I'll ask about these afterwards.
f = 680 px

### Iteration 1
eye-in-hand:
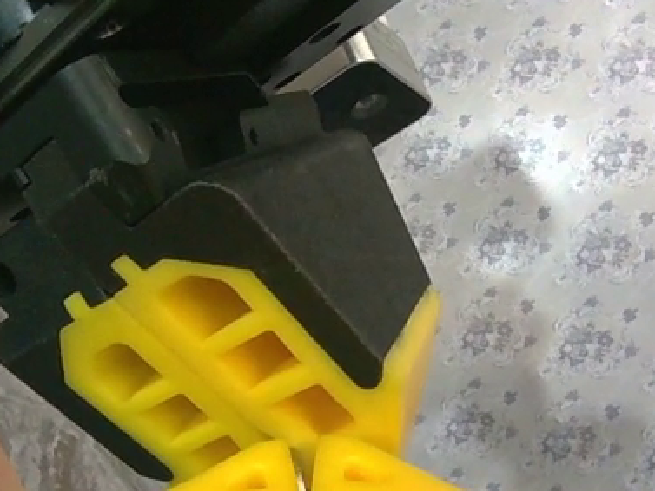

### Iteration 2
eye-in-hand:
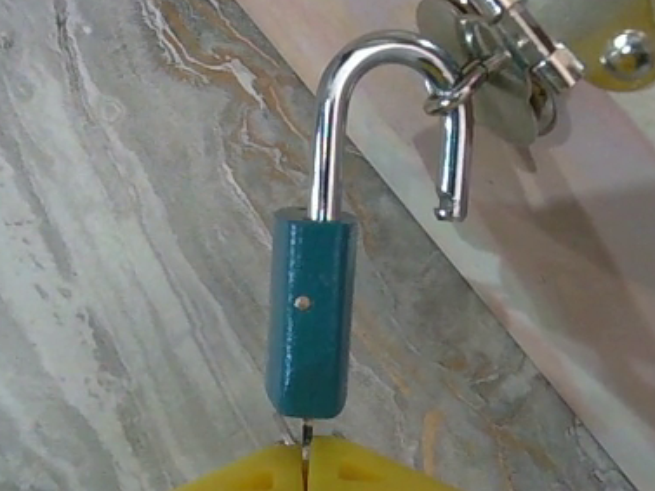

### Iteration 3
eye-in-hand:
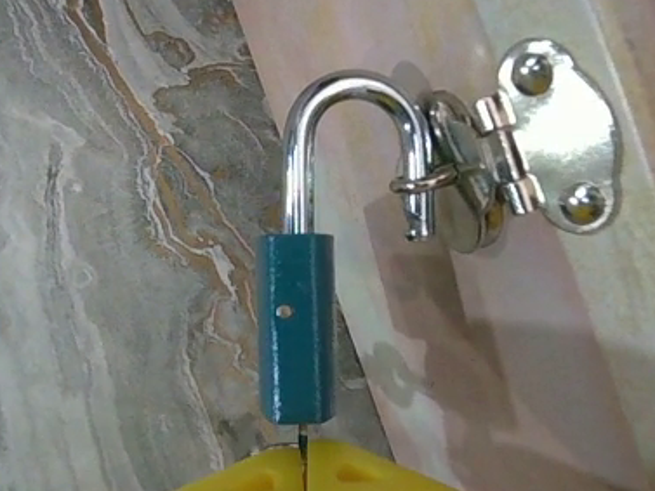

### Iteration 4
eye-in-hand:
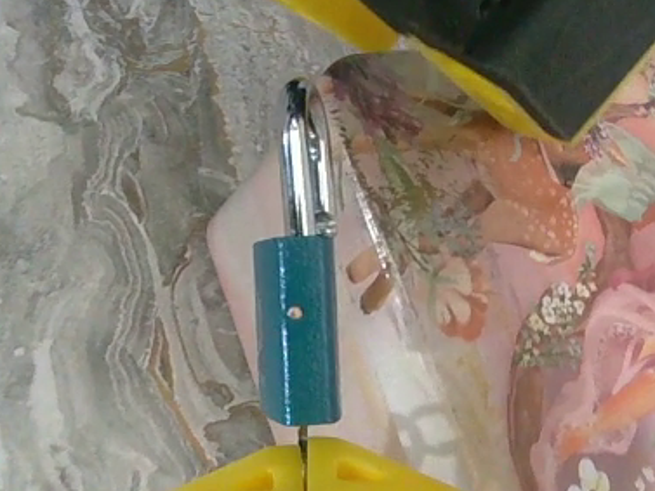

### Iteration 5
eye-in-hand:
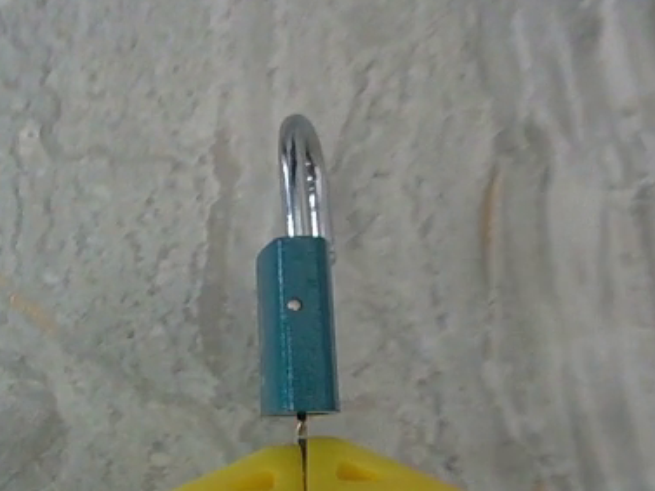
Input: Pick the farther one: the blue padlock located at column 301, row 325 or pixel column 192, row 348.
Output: pixel column 192, row 348
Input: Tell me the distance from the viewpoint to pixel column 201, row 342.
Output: 0.126 metres
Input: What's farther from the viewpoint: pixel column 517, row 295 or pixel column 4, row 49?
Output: pixel column 517, row 295
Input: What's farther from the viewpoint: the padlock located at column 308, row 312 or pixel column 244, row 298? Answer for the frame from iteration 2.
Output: pixel column 244, row 298
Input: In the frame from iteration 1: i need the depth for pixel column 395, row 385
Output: 0.087 metres
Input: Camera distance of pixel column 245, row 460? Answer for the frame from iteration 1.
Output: 0.085 metres
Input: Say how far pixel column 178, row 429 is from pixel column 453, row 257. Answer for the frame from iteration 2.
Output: 0.063 metres
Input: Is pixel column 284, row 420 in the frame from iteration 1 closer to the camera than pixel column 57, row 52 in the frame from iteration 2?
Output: yes
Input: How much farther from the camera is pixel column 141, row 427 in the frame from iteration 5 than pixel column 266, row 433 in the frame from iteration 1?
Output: 0.027 metres
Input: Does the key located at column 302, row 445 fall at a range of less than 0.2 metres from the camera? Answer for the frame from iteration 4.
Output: yes
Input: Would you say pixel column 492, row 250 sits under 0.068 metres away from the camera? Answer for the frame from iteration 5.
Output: no
